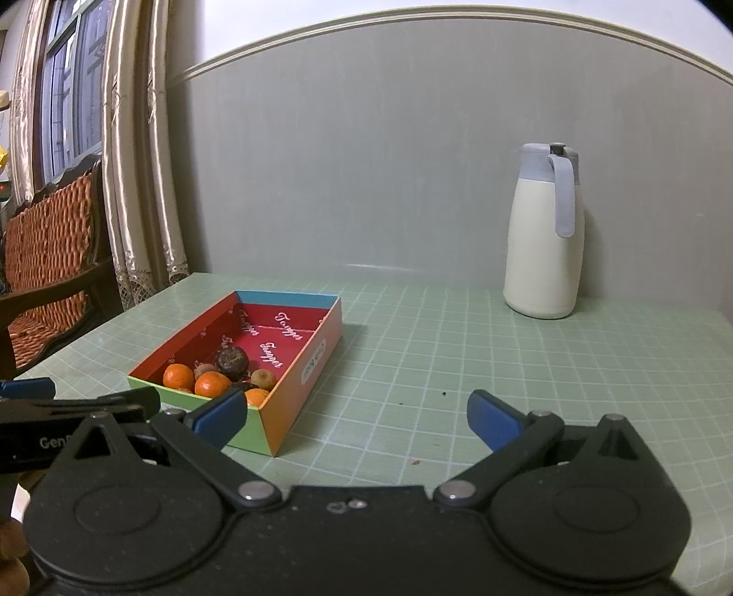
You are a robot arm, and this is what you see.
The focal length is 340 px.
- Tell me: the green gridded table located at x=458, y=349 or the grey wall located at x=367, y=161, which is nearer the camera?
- the green gridded table
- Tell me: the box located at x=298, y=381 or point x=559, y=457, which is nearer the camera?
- point x=559, y=457
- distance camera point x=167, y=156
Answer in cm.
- 69.5 cm
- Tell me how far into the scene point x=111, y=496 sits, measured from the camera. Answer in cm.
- 4.4 cm
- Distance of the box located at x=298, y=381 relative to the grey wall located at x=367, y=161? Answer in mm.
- 465 mm
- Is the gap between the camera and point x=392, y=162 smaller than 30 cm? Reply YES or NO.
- NO
